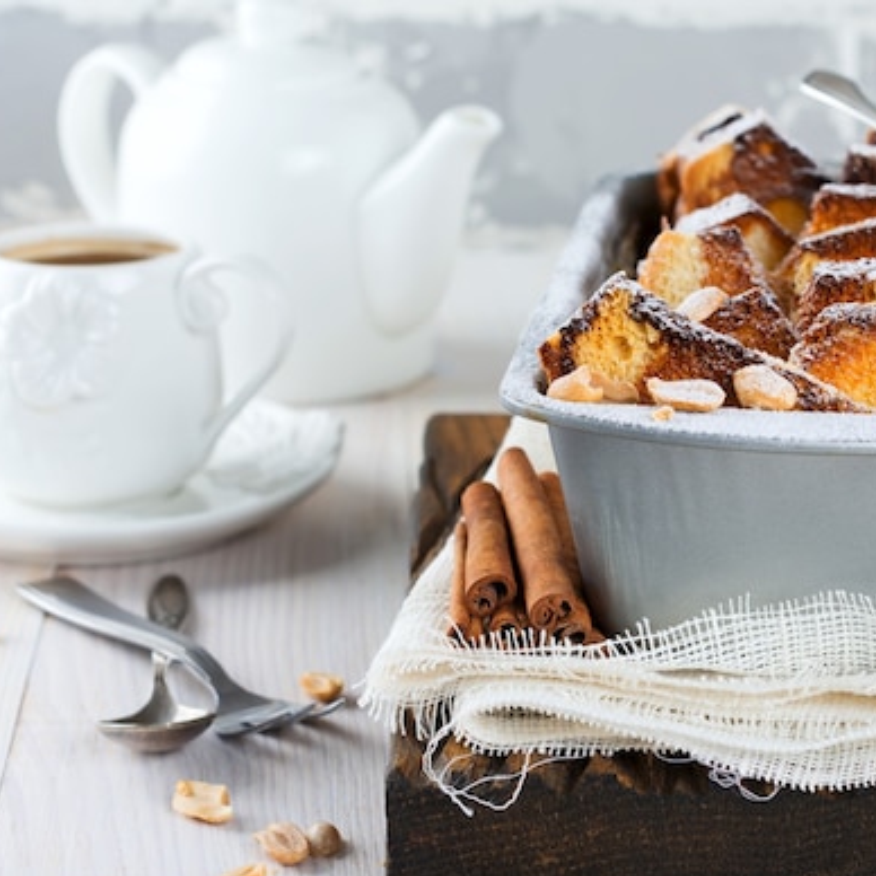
Q1. If I'm looking through this camera, how far away is the metal fork at (174, 646)?
A1. Roughly 703 mm from the viewpoint.

Q2. Depth estimate for the metal baking pan at (820, 472), please.
A2. Around 608 mm.

Q3. How much distance separates the camera from the white teacup at (100, 362)?
A3. That's 762 mm.

Q4. Give me the depth of the rustic wood plank at (841, 836).
A4. Somewhere near 615 mm.

